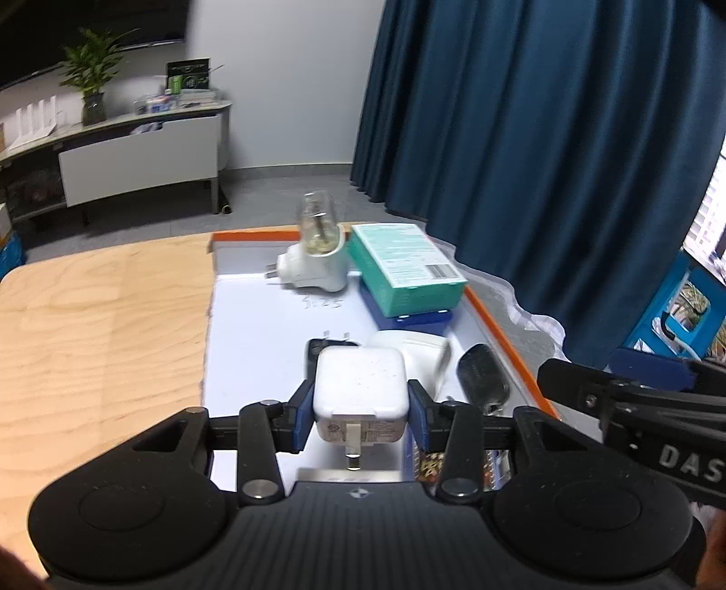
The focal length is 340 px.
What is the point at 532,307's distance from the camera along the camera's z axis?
1037 millimetres

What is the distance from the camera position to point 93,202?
119.0 cm

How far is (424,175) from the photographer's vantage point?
1374mm

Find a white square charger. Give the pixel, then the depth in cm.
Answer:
(360, 387), 13.8 cm

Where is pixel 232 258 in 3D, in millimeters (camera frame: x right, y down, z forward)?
(-132, -53, 324)

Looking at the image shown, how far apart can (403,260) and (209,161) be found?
109.7cm

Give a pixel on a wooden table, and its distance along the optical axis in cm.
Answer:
(100, 309), 26.7 cm

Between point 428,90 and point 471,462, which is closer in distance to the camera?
point 471,462

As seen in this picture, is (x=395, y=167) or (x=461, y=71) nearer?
(x=461, y=71)

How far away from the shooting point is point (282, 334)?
28.4 centimetres

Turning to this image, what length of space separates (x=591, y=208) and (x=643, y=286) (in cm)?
27.3

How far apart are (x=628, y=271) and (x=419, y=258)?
75.2 centimetres

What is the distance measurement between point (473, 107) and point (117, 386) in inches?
50.42

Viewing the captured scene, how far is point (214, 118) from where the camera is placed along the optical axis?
956 mm

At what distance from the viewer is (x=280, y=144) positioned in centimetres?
155.7

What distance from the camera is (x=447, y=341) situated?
0.229 metres

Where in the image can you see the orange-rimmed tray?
(257, 340)

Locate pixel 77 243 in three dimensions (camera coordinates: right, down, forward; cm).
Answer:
(-112.7, -26.8, 97.0)

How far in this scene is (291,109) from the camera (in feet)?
4.718

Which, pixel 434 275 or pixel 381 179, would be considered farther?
pixel 381 179
